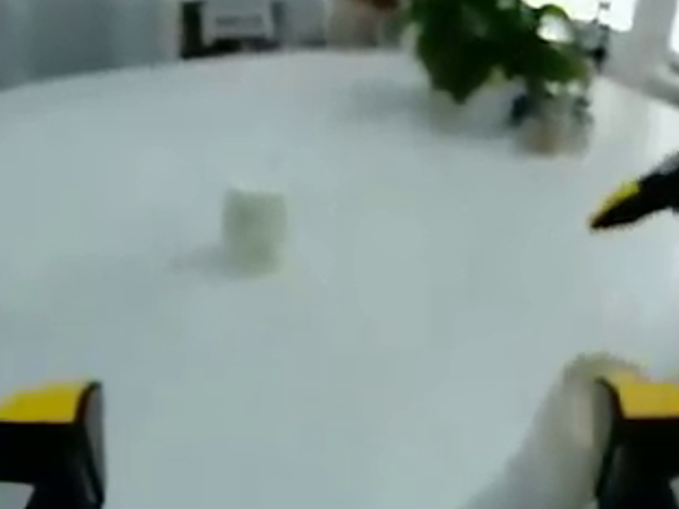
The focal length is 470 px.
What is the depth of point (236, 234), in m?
0.418
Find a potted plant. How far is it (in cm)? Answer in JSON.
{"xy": [509, 49], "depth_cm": 75.4}
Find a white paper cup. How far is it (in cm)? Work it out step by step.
Position in the image: (256, 212)
Edge pixels: (223, 229), (284, 229)
Apparent size = 284 − 223 = 61 px
Actual size ≈ 5.6 cm
Distance from the camera = focal length × actual size ÷ apparent size = 470 × 5.6 ÷ 61 = 43.1 cm
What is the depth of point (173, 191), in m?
0.545
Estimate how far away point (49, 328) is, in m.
0.323
